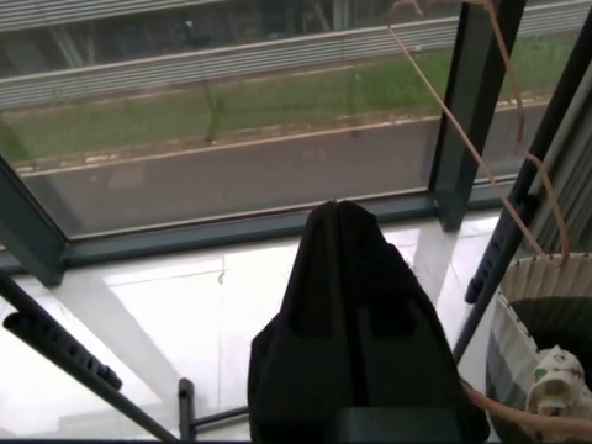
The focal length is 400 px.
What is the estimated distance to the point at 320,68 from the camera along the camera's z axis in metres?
1.172

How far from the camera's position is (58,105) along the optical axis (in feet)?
3.835

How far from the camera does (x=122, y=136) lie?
126.3 cm

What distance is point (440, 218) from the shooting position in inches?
59.44

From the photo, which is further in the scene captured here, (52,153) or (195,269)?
(195,269)

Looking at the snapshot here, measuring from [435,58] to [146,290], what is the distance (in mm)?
1223

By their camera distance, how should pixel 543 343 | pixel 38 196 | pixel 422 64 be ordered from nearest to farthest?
pixel 543 343
pixel 422 64
pixel 38 196

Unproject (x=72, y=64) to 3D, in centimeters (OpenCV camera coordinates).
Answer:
(-60.8, -42.7, 109.0)

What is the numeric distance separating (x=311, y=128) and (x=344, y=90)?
16.3 cm

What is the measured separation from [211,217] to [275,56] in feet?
2.189

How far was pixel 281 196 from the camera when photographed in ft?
4.956

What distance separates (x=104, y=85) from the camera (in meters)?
1.141

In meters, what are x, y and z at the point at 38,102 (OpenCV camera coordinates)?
(-0.741, -0.343, 1.157)

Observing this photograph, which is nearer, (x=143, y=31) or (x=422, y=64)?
(x=143, y=31)

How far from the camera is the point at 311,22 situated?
1080mm

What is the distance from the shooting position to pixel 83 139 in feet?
4.118

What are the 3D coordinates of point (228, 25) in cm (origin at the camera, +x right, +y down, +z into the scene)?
(-17.9, -52.0, 106.2)

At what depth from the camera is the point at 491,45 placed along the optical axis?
3.252 ft

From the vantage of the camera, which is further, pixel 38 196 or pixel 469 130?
pixel 38 196

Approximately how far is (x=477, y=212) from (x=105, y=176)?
1358 mm

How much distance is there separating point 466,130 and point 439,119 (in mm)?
197

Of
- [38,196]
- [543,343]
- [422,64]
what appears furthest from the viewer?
[38,196]

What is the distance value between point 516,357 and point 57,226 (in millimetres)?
1510
